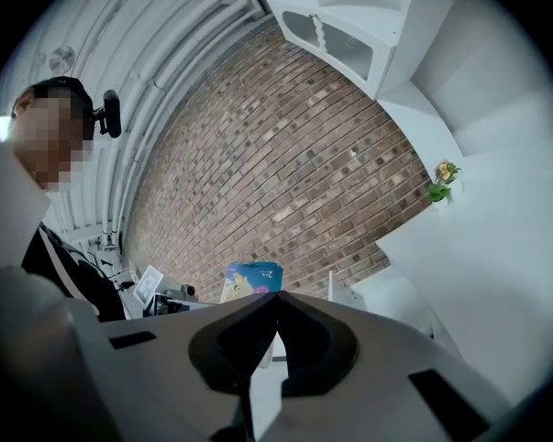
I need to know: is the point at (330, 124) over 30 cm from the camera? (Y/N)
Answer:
Y
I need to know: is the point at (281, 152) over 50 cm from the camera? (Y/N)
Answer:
Y
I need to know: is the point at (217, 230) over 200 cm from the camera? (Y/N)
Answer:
N
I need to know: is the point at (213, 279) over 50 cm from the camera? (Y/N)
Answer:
Y
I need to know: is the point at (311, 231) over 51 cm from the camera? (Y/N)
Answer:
Y
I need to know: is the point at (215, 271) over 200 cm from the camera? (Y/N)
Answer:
N
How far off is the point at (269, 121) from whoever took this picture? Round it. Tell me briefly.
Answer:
I'd say 70 cm.
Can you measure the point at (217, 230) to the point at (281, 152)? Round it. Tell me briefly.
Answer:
Looks like 67 cm.
